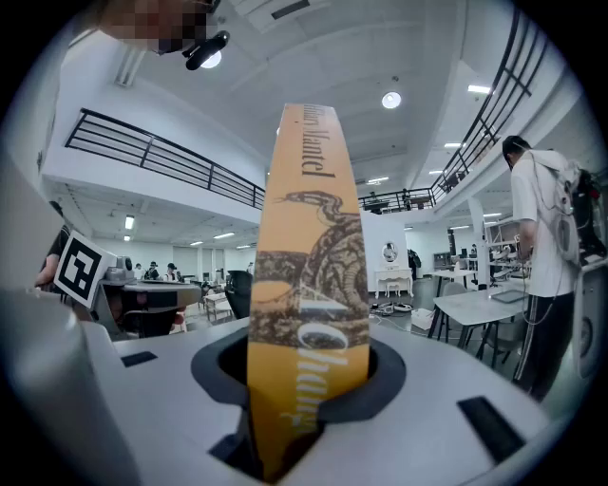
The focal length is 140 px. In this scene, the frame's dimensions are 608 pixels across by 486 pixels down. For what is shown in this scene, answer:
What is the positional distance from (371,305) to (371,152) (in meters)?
6.40

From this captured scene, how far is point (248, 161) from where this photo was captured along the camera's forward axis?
423.8cm

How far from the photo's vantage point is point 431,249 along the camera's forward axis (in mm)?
5021

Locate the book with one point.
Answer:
(309, 284)

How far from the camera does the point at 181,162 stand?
7.464ft

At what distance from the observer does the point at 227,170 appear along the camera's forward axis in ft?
10.64

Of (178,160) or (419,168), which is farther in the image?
(419,168)

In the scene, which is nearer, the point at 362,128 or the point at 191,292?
the point at 191,292

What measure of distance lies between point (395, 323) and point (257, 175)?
18.280ft

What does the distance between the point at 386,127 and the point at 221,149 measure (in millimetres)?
5753

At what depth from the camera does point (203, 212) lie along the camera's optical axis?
8.888 ft

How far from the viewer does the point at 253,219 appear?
3.84 meters

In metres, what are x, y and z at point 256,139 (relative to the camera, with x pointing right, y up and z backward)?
(-1.530, 3.642, -4.122)

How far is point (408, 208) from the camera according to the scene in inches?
200.81

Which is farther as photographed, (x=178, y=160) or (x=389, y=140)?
(x=389, y=140)

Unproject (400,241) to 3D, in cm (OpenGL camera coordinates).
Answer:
(289.1, 11.2, -367.7)

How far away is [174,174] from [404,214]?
22.909ft

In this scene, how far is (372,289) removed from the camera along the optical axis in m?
3.90
